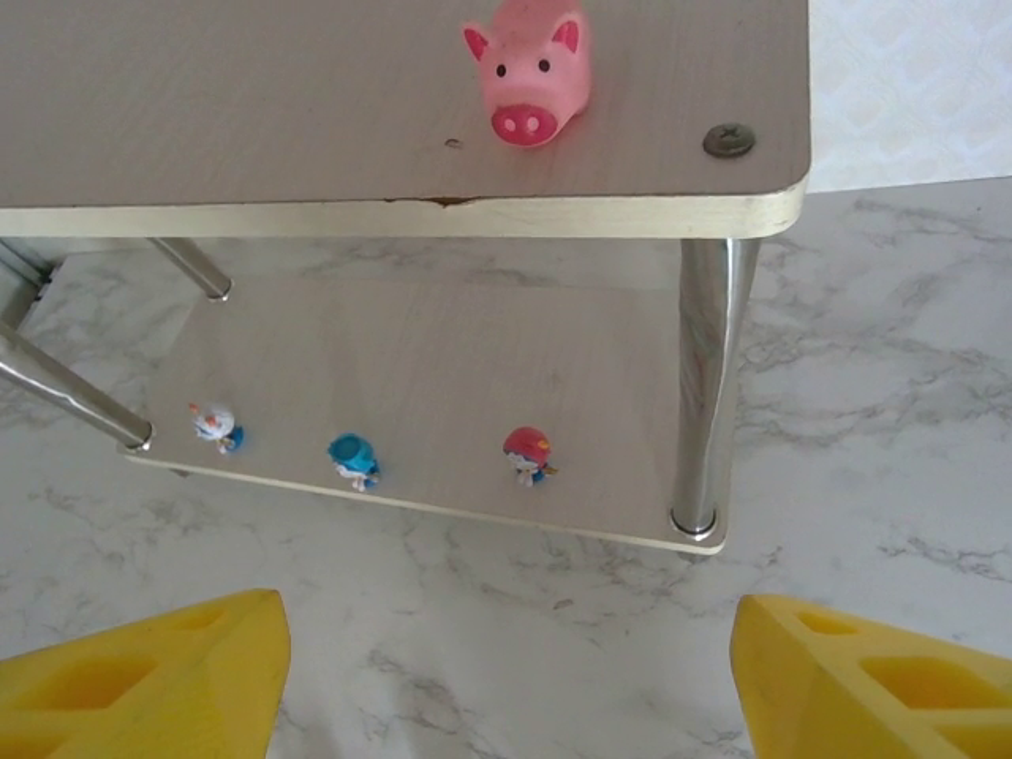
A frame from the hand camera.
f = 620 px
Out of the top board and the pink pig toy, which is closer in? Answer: It's the pink pig toy.
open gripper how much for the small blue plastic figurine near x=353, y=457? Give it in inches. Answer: That'd be about 1.1 inches.
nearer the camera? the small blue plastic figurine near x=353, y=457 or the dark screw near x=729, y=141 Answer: The dark screw is nearer the lens.
